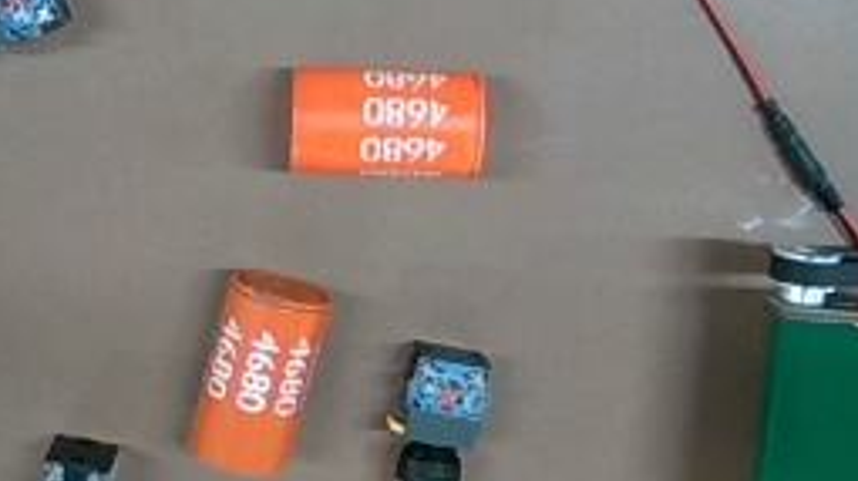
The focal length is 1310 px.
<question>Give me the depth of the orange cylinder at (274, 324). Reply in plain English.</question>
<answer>0.552 metres, roughly.</answer>
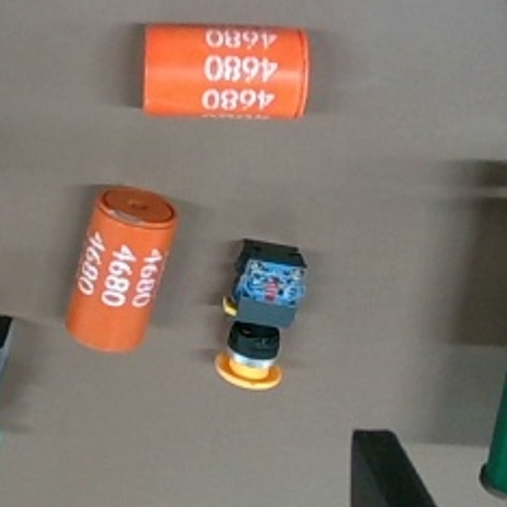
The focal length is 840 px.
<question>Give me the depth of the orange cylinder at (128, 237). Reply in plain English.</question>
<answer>0.435 metres, roughly.</answer>
